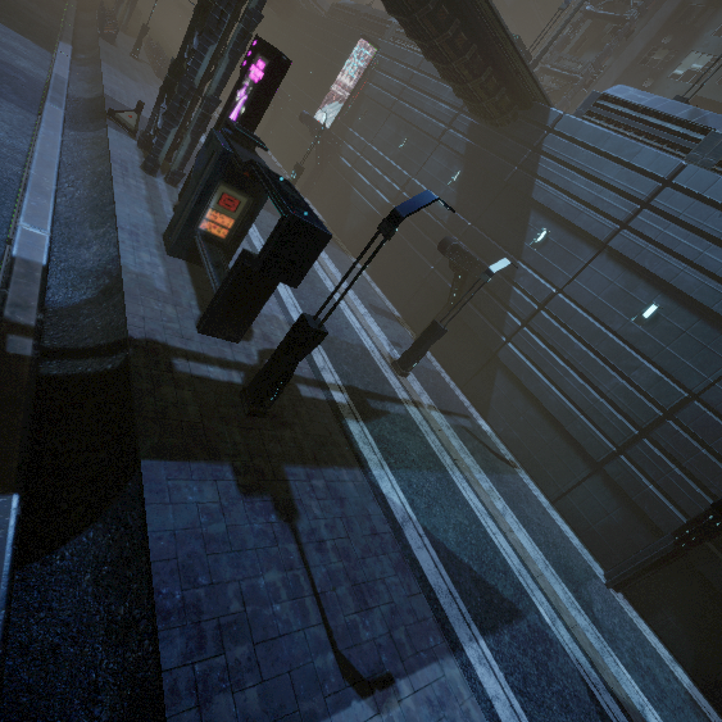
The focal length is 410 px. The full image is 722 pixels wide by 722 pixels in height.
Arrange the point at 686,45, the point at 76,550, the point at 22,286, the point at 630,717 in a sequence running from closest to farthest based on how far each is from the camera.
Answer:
the point at 76,550
the point at 22,286
the point at 630,717
the point at 686,45

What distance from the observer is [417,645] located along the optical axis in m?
7.10

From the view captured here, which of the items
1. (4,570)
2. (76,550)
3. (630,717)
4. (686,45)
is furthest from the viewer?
(686,45)

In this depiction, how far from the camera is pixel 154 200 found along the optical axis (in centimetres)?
1370

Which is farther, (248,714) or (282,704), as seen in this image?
(282,704)

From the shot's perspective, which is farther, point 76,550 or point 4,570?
point 76,550

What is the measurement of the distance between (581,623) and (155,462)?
444 inches

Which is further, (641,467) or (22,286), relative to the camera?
(641,467)

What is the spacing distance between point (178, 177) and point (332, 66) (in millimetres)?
25314

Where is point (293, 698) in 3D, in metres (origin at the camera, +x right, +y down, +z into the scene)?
(-0.87, 4.26, 5.27)

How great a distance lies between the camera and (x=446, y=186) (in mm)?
22631

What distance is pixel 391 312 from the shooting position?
22.2m

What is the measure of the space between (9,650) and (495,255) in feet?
65.2

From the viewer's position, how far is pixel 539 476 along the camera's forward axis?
1643cm

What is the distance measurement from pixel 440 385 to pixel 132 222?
1307 cm

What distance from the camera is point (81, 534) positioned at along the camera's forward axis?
5741 millimetres

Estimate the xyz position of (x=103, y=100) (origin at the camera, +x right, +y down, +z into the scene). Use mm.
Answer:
(-12213, -12328, 18695)

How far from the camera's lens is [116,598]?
5.22m

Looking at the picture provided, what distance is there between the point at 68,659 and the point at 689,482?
631 inches

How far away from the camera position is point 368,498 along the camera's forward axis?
30.2 feet

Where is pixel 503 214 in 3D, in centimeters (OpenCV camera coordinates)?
(682, -707, 1984)

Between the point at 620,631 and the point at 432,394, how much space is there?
354 inches

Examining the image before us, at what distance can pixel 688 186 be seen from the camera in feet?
48.4
